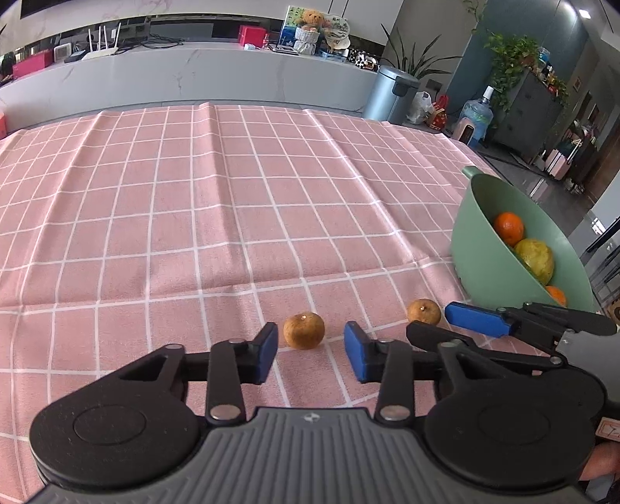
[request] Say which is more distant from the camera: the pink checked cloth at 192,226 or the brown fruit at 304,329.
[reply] The pink checked cloth
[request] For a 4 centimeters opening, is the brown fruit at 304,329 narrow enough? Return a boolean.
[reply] True
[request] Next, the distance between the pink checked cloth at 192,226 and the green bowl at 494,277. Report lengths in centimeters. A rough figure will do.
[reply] 25 centimeters
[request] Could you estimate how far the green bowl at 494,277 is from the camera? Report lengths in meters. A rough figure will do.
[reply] 0.20 meters
